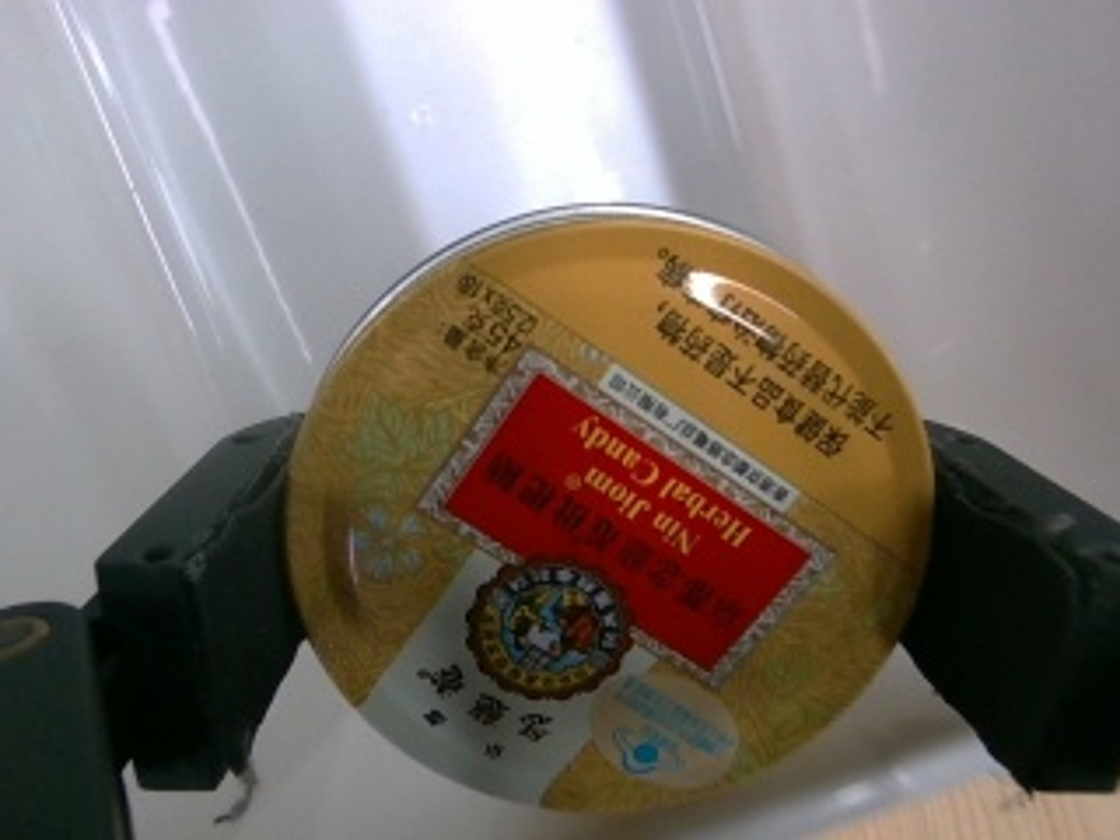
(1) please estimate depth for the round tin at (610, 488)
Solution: About 0.075 m.
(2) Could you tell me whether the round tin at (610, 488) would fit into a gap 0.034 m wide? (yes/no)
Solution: No.
